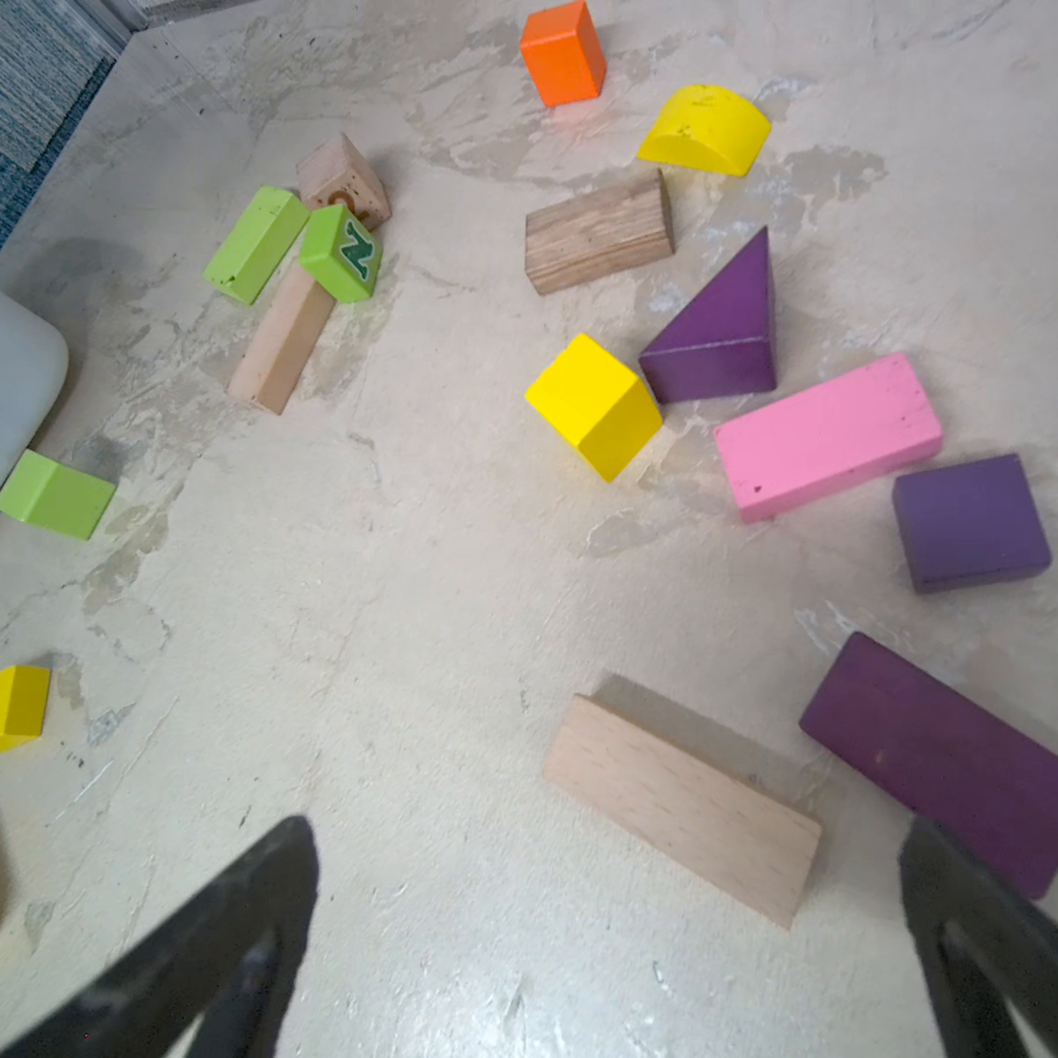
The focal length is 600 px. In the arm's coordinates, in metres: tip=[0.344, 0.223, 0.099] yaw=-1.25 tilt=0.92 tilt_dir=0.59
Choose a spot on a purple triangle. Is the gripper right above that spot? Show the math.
Purple triangle: at (711, 354)
Going straight down, the gripper lands at: (704, 841)
Offset right in the image ≈ 0.013 m
Offset up in the image ≈ 0.133 m
Image right, in the arm's axes = (cos(yaw), sin(yaw)) = (cos(-1.25), sin(-1.25)) = (0.315, -0.949)
Image up, in the arm's axes = (-sin(yaw), cos(yaw)) = (0.949, 0.315)
Move = offset right · image right + offset up · image up = 0.013 · (0.315, -0.949) + 0.133 · (0.949, 0.315) = (0.130, 0.030) m
New position = tip + move = (0.344, 0.223) + (0.130, 0.030) = (0.474, 0.253) m
Length of the move = √(0.130² + 0.030²) = 0.133 m
Lined up (within 0.02 m)? 0.133 ≥ 0.02, so no
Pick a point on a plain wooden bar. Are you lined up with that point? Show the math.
Plain wooden bar: at (704, 817)
Going straight down, the gripper lands at: (704, 841)
Offset right in the image ≈ 0.001 m
Offset up in the image ≈ 0.005 m
Image right, in the arm's axes = (cos(yaw), sin(yaw)) = (cos(-1.25), sin(-1.25)) = (0.315, -0.949)
Image up, in the arm's axes = (-sin(yaw), cos(yaw)) = (0.949, 0.315)
Move = offset right · image right + offset up · image up = 0.001 · (0.315, -0.949) + 0.005 · (0.949, 0.315) = (0.005, 0.001) m
New position = tip + move = (0.344, 0.223) + (0.005, 0.001) = (0.349, 0.224) m
Length of the move = √(0.005² + 0.001²) = 0.005 m
Lined up (within 0.02 m)? 0.005 < 0.02, so yes
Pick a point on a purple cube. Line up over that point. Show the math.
Purple cube: at (969, 523)
Going straight down, the gripper lands at: (704, 841)
Offset right in the image ≈ 0.077 m
Offset up in the image ≈ 0.073 m
Image right, in the arm's axes = (cos(yaw), sin(yaw)) = (cos(-1.25), sin(-1.25)) = (0.315, -0.949)
Image up, in the arm's axes = (-sin(yaw), cos(yaw)) = (0.949, 0.315)
Move = offset right · image right + offset up · image up = 0.077 · (0.315, -0.949) + 0.073 · (0.949, 0.315) = (0.094, -0.050) m
New position = tip + move = (0.344, 0.223) + (0.094, -0.050) = (0.438, 0.173) m
Length of the move = √(0.094² + (-0.050)²) = 0.106 m
Lined up already (within 0.02 m)? 0.106 ≥ 0.02, so no
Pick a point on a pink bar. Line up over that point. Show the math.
Pink bar: at (840, 435)
Going straight down, the gripper lands at: (704, 841)
Offset right in the image ≈ 0.049 m
Offset up in the image ≈ 0.104 m
Image right, in the arm's axes = (cos(yaw), sin(yaw)) = (cos(-1.25), sin(-1.25)) = (0.315, -0.949)
Image up, in the arm's axes = (-sin(yaw), cos(yaw)) = (0.949, 0.315)
Move = offset right · image right + offset up · image up = 0.049 · (0.315, -0.949) + 0.104 · (0.949, 0.315) = (0.114, -0.014) m
New position = tip + move = (0.344, 0.223) + (0.114, -0.014) = (0.458, 0.209) m
Length of the move = √(0.114² + (-0.014)²) = 0.115 m
Lined up already (within 0.02 m)? 0.115 ≥ 0.02, so no
